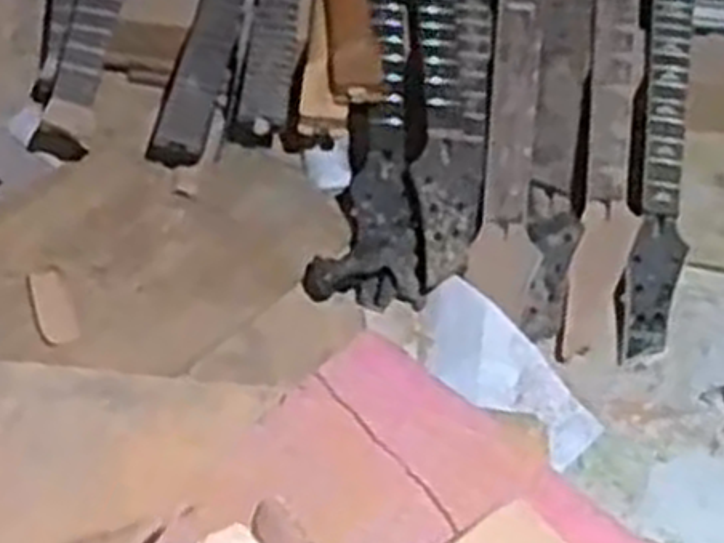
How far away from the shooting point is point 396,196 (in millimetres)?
1420

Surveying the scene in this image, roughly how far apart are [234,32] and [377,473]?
33.10 inches

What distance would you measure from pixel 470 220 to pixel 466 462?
594 millimetres

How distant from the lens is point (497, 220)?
1.390m

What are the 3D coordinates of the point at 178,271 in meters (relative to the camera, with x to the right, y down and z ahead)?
(-0.214, 0.001, 1.402)

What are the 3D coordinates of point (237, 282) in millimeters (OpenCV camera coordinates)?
(-145, 14, 1400)

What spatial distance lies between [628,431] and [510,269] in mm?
223

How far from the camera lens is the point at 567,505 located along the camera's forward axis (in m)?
0.810

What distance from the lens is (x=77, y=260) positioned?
1389 mm

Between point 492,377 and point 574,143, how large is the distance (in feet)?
1.000

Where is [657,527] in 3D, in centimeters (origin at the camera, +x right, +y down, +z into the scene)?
(30.9, 26.9, 125.3)

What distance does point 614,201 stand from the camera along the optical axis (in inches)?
55.62

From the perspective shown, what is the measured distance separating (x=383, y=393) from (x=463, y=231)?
1.793 ft

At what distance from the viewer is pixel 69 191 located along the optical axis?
143.9 cm

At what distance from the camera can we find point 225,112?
150.0 cm

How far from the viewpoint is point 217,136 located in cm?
150.1

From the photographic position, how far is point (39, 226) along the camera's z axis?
4.599ft
